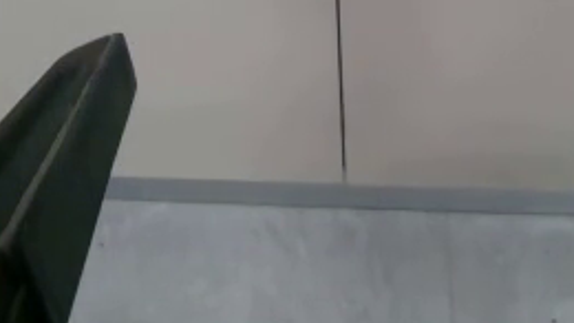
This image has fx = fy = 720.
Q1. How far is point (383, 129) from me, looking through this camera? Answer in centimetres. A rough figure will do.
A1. 74 cm

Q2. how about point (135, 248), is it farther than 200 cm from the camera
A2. no

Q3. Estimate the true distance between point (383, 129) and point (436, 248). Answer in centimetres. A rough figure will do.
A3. 20 cm

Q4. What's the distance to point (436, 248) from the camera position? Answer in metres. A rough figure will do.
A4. 0.87 m

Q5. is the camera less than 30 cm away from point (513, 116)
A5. no

